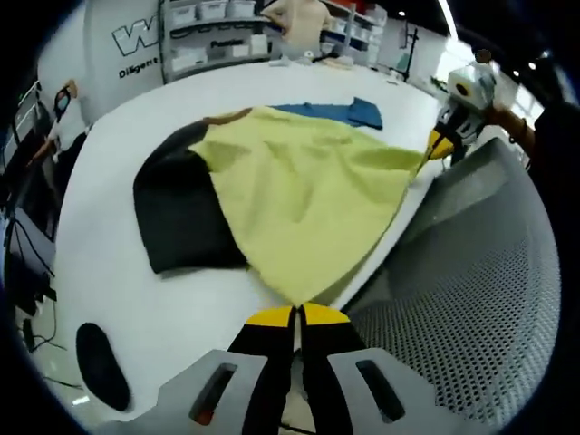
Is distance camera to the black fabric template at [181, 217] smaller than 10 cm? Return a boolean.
False
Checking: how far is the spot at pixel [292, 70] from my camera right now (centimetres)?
78.5
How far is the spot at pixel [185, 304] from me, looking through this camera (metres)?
0.146
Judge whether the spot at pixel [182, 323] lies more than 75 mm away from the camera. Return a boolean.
True
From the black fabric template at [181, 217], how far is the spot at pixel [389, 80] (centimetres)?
169.1
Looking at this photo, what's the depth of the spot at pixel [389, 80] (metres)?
1.117
